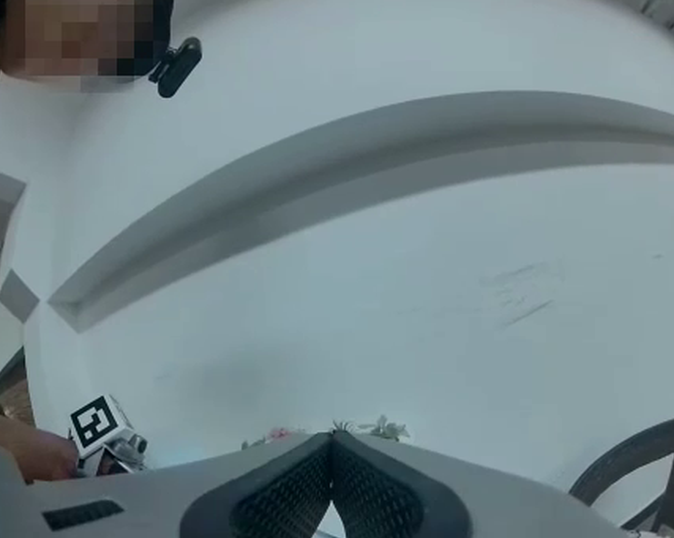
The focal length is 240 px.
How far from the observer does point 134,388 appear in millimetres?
628

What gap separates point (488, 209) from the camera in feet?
1.881

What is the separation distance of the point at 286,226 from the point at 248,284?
0.624ft

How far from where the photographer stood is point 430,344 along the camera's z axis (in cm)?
51.4

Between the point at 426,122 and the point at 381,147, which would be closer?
the point at 426,122

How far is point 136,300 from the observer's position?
27.86 inches

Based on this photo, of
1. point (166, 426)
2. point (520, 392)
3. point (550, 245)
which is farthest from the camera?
point (166, 426)

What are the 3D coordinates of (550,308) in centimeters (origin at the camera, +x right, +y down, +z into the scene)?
(53.6, 7.5, 48.3)

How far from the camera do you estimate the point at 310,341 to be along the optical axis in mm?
563

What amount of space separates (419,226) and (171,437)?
991 mm

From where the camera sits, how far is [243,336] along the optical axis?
59.7 cm

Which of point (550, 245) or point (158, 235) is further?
point (158, 235)

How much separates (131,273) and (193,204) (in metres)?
0.426

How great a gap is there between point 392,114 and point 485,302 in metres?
0.494

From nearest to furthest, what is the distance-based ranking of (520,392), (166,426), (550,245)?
1. (520,392)
2. (550,245)
3. (166,426)

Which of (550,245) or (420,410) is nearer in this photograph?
(420,410)

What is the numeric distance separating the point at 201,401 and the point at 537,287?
974 millimetres

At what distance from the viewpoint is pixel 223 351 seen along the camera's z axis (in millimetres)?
598

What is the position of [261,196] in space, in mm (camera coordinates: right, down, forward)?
(-220, -218, 691)

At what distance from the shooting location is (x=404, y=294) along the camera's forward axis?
55.5cm

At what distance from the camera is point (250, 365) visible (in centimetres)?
57.4

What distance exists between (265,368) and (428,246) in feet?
1.684

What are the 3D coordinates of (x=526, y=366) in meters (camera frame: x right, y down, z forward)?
(0.463, 0.216, 0.458)
